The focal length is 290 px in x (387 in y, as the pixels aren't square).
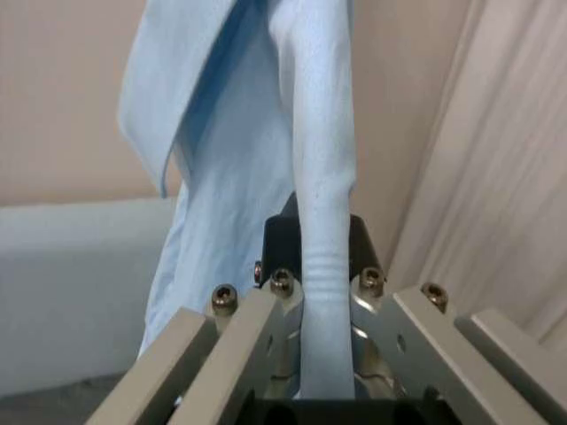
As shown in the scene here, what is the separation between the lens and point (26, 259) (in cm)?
63.5

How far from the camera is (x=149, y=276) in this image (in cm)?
69.0

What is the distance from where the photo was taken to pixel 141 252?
675mm
